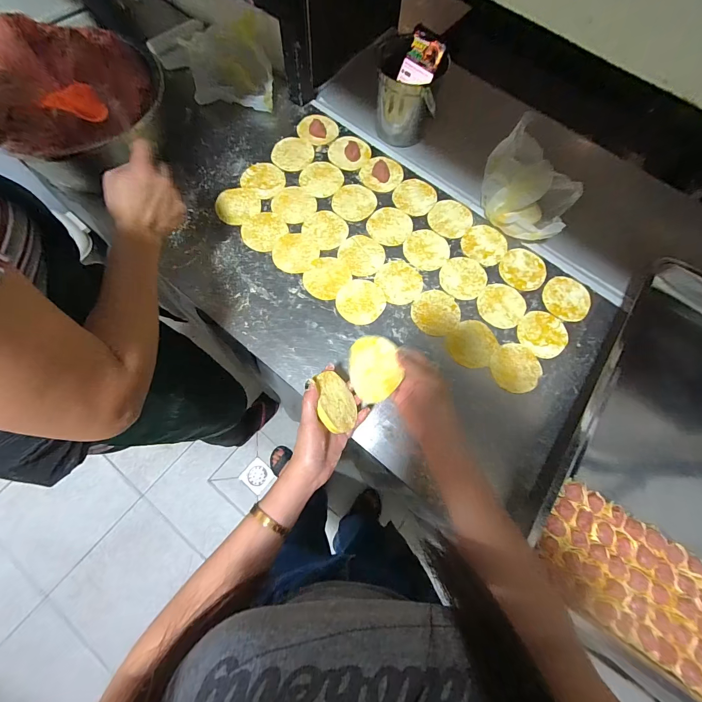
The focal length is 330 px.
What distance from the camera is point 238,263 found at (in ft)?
1.949

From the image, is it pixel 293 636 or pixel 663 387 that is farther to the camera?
pixel 663 387

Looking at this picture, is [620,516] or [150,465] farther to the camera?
[150,465]

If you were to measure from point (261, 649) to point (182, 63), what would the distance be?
3.230ft

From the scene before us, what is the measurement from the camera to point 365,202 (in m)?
0.644

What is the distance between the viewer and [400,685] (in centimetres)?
17.8

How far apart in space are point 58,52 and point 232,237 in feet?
1.058

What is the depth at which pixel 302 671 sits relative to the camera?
0.594 ft

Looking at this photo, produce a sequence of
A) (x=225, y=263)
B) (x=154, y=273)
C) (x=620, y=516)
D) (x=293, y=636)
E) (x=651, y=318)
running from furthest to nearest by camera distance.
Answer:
(x=651, y=318)
(x=225, y=263)
(x=620, y=516)
(x=154, y=273)
(x=293, y=636)

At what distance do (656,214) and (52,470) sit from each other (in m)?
1.247

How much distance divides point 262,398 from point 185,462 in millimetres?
368

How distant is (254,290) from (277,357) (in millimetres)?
131

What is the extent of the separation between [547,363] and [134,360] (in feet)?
1.949

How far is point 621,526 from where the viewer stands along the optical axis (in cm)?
45.1

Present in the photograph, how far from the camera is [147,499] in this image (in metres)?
1.198

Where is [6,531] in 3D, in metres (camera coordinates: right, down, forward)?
(-1.199, 0.628, 1.154)

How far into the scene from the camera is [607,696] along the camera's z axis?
256 mm

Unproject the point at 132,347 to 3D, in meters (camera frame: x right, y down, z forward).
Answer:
(-0.227, -0.004, 0.345)

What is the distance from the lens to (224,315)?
559 mm

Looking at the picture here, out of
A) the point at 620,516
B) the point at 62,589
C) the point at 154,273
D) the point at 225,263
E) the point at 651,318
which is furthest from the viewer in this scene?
the point at 62,589

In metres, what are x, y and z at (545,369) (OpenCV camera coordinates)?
(0.323, 0.031, 0.552)

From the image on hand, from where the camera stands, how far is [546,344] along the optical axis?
1.866 feet

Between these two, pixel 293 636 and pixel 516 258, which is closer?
pixel 293 636
